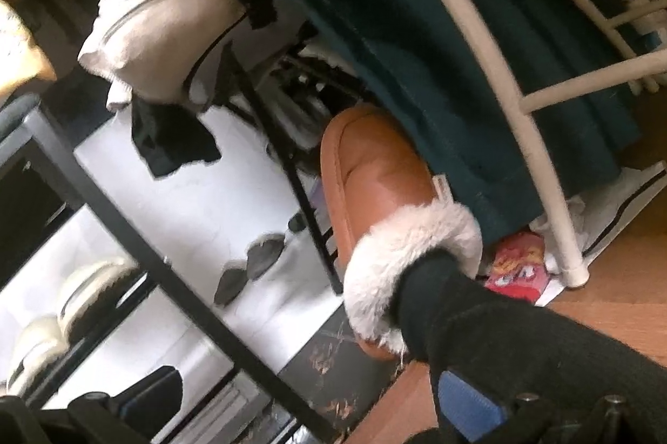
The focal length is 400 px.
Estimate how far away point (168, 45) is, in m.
0.335
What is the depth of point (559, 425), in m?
0.074
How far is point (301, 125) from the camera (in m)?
1.267
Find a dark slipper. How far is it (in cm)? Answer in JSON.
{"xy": [265, 251], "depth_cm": 147.5}
